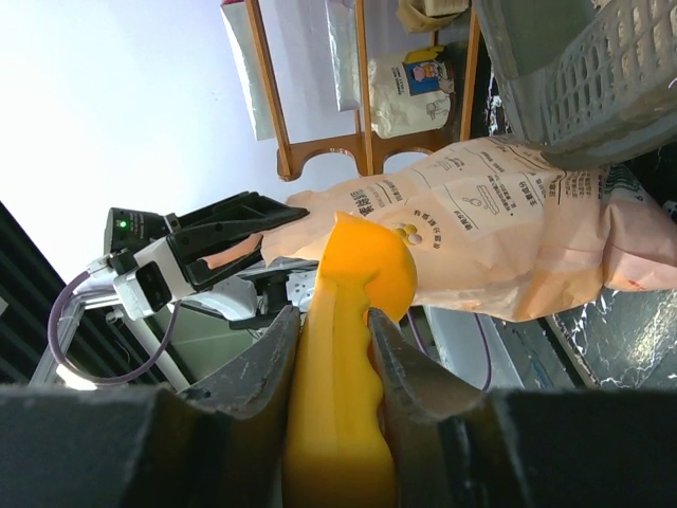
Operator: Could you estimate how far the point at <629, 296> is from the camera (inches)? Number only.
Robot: 13.3
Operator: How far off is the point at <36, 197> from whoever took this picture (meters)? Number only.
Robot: 0.879
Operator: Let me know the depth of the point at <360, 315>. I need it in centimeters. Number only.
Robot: 13.4
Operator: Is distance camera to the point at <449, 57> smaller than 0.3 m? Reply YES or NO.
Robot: NO
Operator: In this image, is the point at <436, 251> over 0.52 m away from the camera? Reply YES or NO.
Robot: NO
